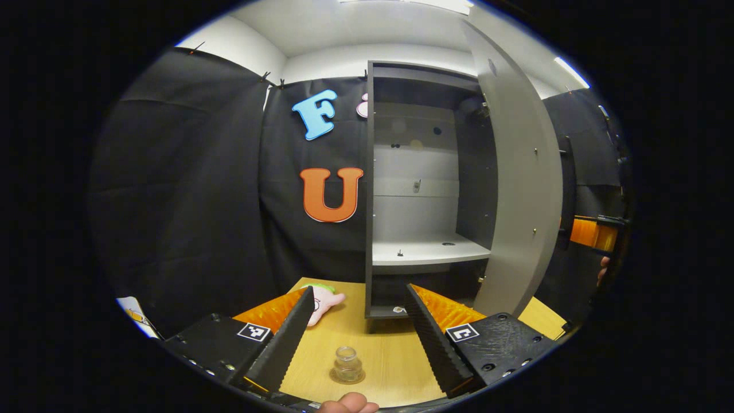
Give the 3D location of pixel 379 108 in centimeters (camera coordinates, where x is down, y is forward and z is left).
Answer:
(-45.2, 62.3, -5.6)

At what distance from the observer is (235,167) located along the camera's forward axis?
0.690 meters

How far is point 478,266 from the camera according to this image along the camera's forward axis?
0.443 meters

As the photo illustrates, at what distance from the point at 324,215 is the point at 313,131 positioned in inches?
19.96

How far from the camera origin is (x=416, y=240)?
568 mm

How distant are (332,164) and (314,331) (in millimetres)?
791

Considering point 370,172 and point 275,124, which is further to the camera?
point 275,124

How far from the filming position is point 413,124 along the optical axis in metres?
0.624

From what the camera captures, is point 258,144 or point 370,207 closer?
point 370,207

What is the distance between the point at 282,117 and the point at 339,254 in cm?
90.0

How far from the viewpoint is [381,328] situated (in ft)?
1.551

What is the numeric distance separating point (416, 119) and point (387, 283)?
0.699m

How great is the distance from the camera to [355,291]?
28.46 inches

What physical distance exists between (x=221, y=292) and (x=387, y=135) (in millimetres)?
1051

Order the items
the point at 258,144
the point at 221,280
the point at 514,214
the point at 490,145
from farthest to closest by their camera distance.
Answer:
the point at 258,144, the point at 221,280, the point at 490,145, the point at 514,214

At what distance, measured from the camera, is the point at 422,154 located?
2.065 feet

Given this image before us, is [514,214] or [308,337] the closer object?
[514,214]

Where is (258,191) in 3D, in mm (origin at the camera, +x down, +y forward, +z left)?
(-104, 836, 552)

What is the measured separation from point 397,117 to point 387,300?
0.725 m

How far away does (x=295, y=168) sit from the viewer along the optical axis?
0.844m

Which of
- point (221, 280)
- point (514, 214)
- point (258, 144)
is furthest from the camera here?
point (258, 144)

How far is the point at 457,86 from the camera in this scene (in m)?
0.382

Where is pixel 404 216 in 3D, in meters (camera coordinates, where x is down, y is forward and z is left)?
(0.031, 0.647, -0.141)
